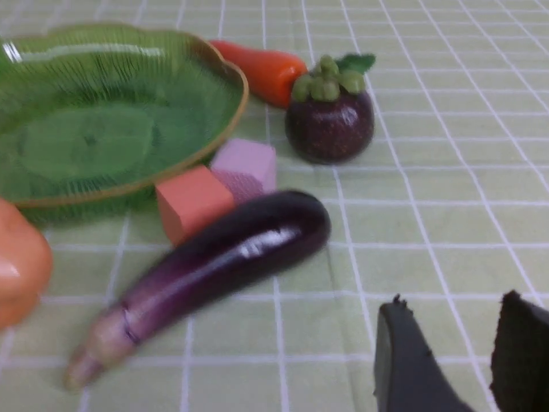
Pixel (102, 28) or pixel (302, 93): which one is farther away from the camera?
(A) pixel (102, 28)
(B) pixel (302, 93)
A

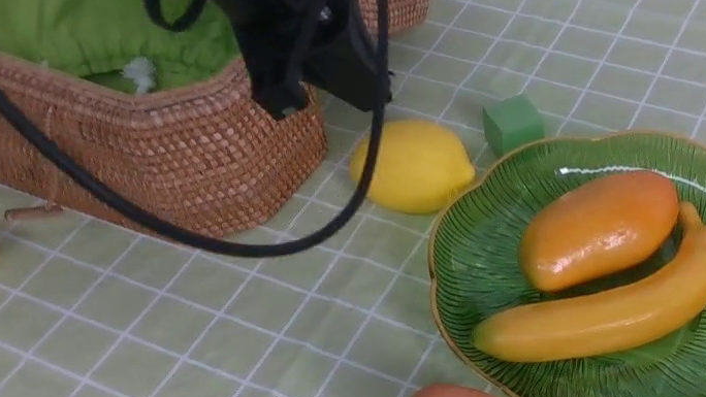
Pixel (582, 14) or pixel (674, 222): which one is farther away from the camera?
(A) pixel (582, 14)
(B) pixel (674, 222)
A

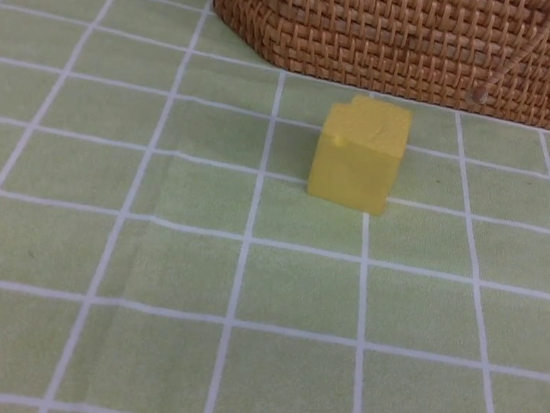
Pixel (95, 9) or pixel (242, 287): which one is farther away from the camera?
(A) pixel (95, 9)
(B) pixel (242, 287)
A

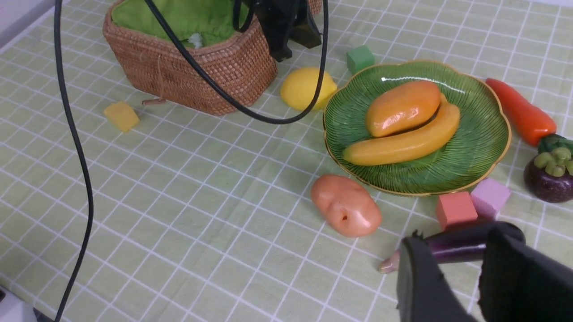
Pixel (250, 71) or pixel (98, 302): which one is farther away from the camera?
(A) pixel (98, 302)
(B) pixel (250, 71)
B

